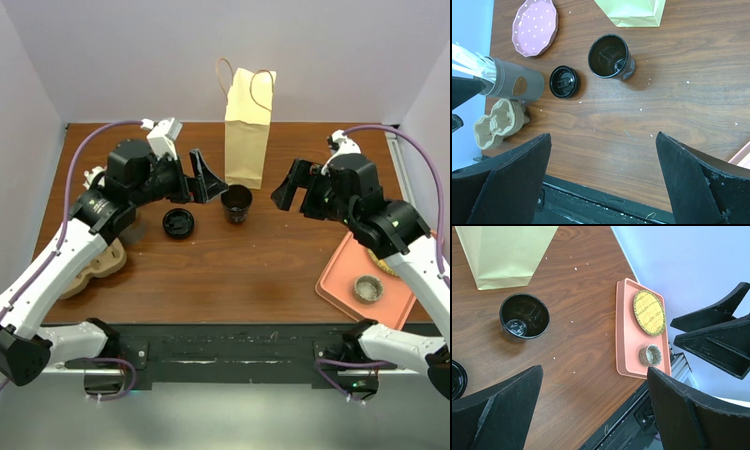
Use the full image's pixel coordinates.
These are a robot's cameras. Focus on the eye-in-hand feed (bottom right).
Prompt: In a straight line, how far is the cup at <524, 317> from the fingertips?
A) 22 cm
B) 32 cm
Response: B

